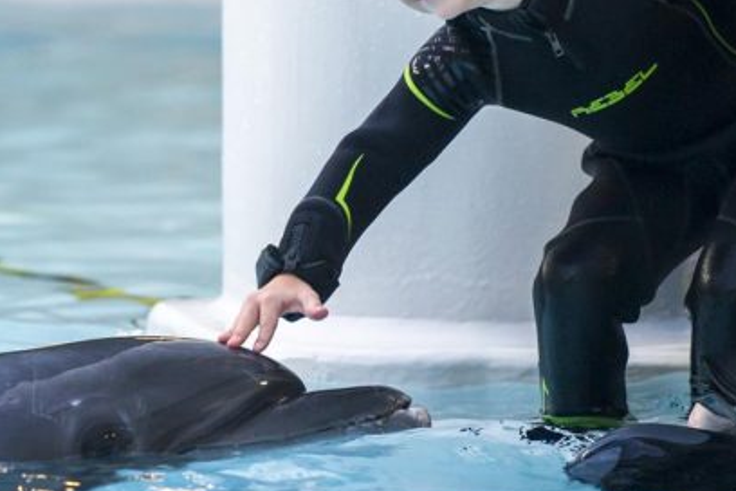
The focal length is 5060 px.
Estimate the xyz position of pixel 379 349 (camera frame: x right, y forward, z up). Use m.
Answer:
(0.02, 9.35, -0.19)

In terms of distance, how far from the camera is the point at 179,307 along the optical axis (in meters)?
10.3

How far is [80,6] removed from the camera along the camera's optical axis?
2593 cm

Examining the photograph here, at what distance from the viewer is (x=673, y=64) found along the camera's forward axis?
803 centimetres

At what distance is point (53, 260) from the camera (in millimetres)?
12736

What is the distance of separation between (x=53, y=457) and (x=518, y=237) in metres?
2.35

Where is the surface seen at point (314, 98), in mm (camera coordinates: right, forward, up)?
(-101, 9599, 279)

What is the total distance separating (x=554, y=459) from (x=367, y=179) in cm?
57

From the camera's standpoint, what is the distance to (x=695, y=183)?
839 centimetres

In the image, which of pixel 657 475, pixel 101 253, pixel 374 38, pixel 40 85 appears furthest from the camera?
pixel 40 85

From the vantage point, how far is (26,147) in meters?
17.1

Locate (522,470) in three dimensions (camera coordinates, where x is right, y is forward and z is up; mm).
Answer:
(237, 7807, -345)

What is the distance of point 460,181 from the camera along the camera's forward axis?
9.47 m

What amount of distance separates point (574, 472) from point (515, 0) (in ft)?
2.74

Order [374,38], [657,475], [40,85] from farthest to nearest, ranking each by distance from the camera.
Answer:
[40,85], [374,38], [657,475]

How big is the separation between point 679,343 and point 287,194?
836 mm

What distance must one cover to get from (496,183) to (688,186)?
3.61ft

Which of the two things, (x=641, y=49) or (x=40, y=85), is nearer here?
(x=641, y=49)

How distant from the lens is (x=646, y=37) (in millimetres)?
7966

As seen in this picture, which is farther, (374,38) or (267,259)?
(374,38)

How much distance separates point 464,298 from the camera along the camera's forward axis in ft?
31.3

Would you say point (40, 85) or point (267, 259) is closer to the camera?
point (267, 259)

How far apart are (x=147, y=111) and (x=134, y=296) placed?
24.1 feet
